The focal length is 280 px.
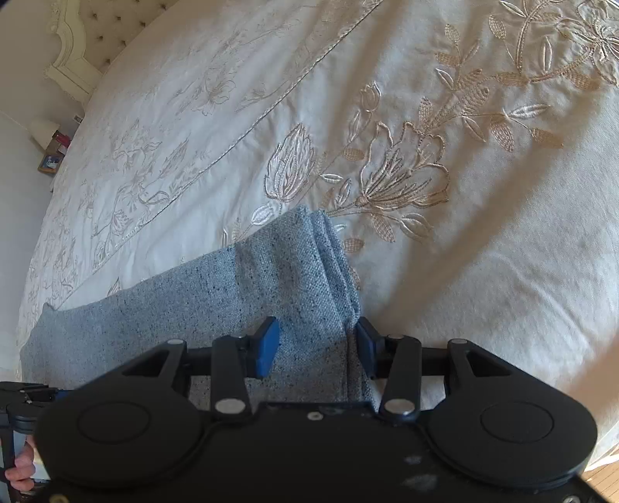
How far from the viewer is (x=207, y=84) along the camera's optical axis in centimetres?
33.3

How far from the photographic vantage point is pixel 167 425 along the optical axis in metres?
0.046

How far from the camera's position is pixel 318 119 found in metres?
0.169

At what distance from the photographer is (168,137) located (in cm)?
31.8

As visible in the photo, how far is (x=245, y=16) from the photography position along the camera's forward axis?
1.375ft

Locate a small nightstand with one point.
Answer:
(49, 163)

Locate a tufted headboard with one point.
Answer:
(93, 35)

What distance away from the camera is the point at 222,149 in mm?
233

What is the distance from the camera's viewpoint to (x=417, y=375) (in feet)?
0.226

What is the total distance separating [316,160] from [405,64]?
0.076m

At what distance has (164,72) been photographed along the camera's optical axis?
500mm

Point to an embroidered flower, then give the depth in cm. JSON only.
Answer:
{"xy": [398, 178], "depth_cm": 12.5}

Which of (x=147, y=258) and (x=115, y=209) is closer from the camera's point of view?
(x=147, y=258)

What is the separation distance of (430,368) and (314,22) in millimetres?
319

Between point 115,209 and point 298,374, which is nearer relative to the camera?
point 298,374

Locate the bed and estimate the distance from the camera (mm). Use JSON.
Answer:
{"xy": [484, 271], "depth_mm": 93}

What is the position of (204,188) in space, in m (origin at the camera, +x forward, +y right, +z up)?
(0.224, -0.093, 0.054)

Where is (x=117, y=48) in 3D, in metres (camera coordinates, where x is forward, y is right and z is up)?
(1.127, -1.240, 1.280)

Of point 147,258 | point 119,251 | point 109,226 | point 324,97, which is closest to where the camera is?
point 324,97

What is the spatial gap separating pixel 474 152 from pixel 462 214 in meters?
0.027

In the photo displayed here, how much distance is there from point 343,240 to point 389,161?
0.044 m
